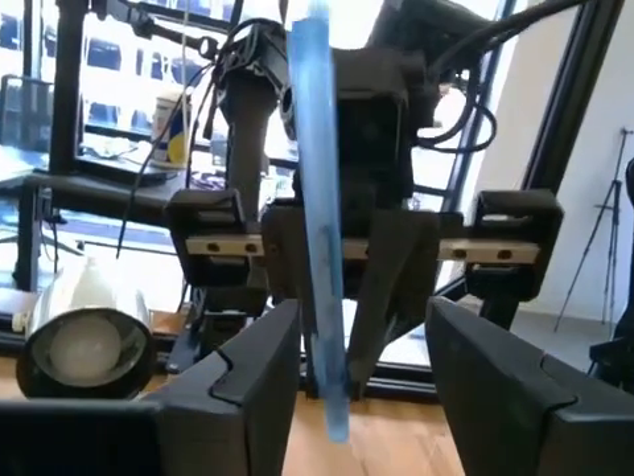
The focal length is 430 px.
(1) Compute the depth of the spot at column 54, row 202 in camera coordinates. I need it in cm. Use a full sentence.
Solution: The range from the camera to the spot at column 54, row 202 is 87.7cm.
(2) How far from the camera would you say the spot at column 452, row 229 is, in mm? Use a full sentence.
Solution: Relative to the camera, the spot at column 452, row 229 sits at a depth of 205mm.
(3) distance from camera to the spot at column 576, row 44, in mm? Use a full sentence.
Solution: The spot at column 576, row 44 lies at roughly 499mm from the camera.
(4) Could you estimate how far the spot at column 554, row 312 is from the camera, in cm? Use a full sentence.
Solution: The distance between the lens and the spot at column 554, row 312 is 353.0cm.
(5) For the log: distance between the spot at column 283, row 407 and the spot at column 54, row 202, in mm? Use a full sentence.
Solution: The spot at column 54, row 202 lies at a distance from the spot at column 283, row 407 of about 967mm.
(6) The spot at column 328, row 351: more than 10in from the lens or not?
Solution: No.
